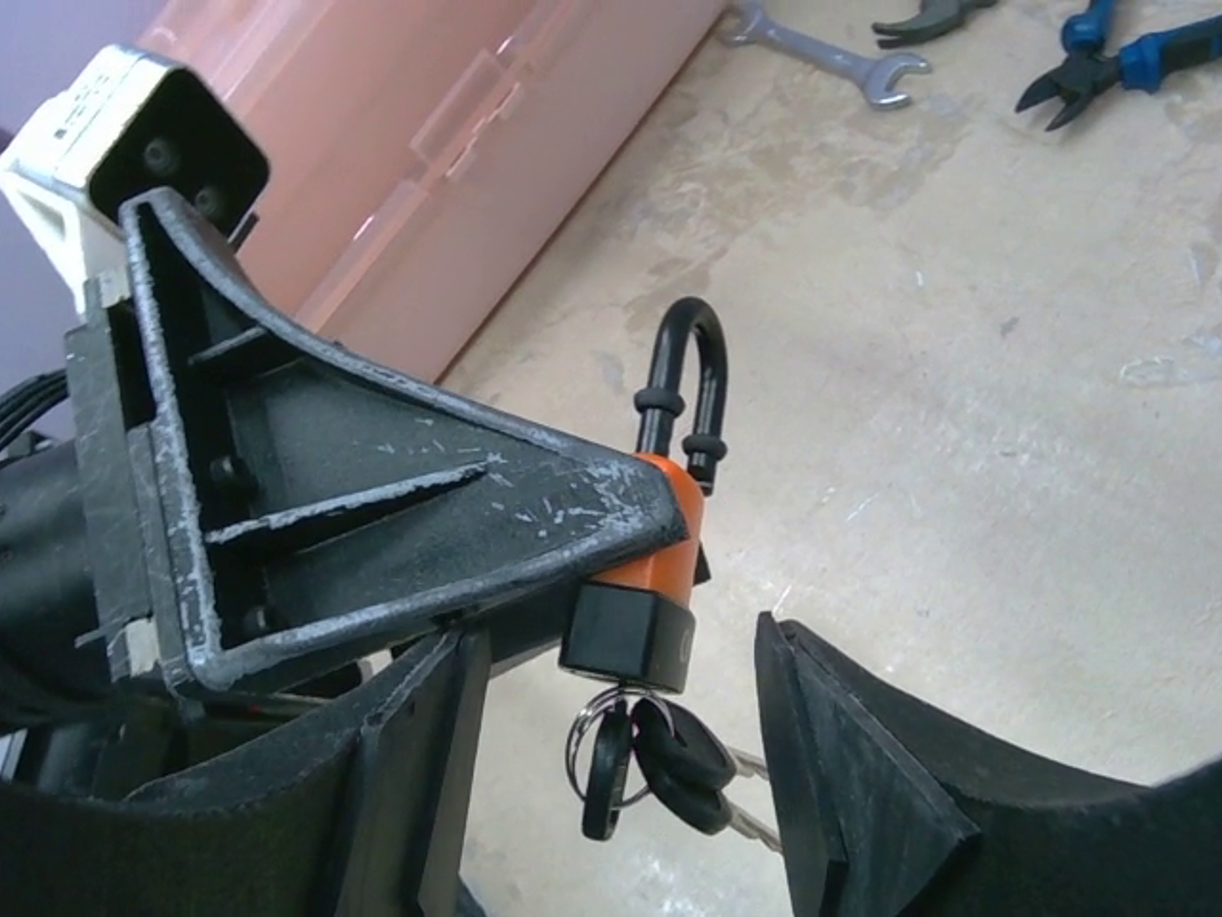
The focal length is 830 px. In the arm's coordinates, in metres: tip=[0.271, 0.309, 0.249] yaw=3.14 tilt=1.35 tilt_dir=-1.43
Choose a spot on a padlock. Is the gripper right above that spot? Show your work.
Padlock: pixel (631, 629)
Spot straight below the gripper: (621, 616)
Gap right in the image ≈ 0.001 m
Gap up in the image ≈ -0.003 m
Image right, in the arm's axes = (cos(yaw), sin(yaw)) = (cos(3.14), sin(3.14)) = (-1.000, 0.002)
Image up, in the arm's axes = (-sin(yaw), cos(yaw)) = (-0.002, -1.000)
Move = gap right × image right + gap up × image up = 0.001 × (-1.000, 0.002) + (-0.003) × (-0.002, -1.000) = (-0.001, 0.003) m
New position = tip + move = (0.271, 0.309) + (-0.001, 0.003) = (0.270, 0.312) m
Length of the move = √((-0.001)² + 0.003²) = 0.003 m
Lined up (within 0.02 m)? 0.003 < 0.02, so yes
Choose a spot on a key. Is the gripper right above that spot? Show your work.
Key: pixel (686, 749)
Spot straight below the gripper: (621, 616)
Gap right in the image ≈ -0.003 m
Gap up in the image ≈ -0.019 m
Image right, in the arm's axes = (cos(yaw), sin(yaw)) = (cos(3.14), sin(3.14)) = (-1.000, 0.002)
Image up, in the arm's axes = (-sin(yaw), cos(yaw)) = (-0.002, -1.000)
Move = gap right × image right + gap up × image up = -0.003 × (-1.000, 0.002) + (-0.019) × (-0.002, -1.000) = (0.003, 0.019) m
New position = tip + move = (0.271, 0.309) + (0.003, 0.019) = (0.274, 0.328) m
Length of the move = √(0.003² + 0.019²) = 0.019 m
Lined up (within 0.02 m)? 0.019 < 0.02, so yes
